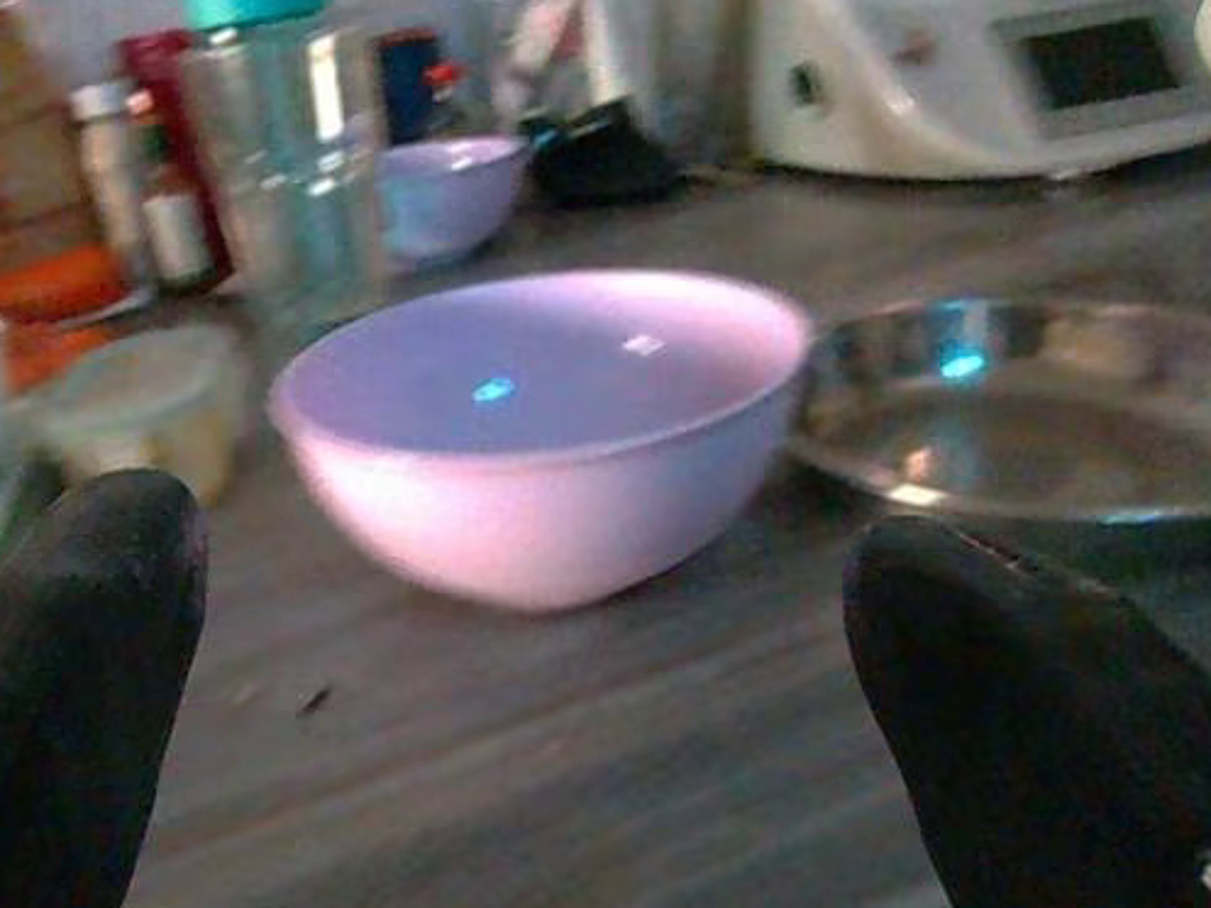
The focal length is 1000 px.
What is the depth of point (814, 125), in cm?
68.5
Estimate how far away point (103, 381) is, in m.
0.375
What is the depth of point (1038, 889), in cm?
7.2
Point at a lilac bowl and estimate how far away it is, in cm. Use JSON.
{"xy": [535, 425], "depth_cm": 31.9}
